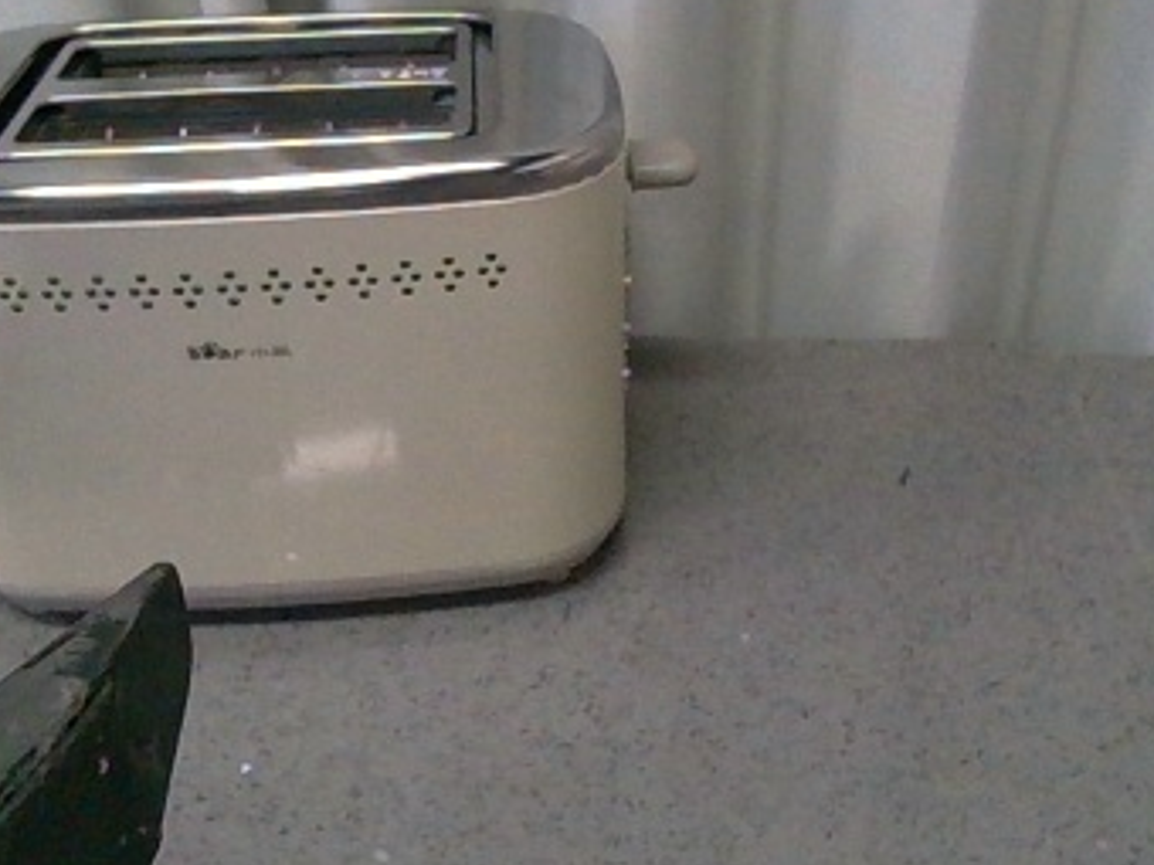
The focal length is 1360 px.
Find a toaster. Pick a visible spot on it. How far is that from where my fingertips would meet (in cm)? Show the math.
Where the fingertips would meet: at (712, 601), depth ≈ 10.0 cm
Toaster: at (252, 300), depth ≈ 42.2 cm
Forward = object depth − fingertip depth = 42.2 − 10.0 = 32.2 cm
Right of the fingertips ≈ -11.8 cm
Down from the fingertips ≈ -2.2 cm
Distance = √(forward² + right² + down²) = √(32.2² + (-11.8)² + (-2.2)²) = 34.4 cm
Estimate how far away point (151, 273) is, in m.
0.415
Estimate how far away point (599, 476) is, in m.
0.496
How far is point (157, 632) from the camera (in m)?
0.093
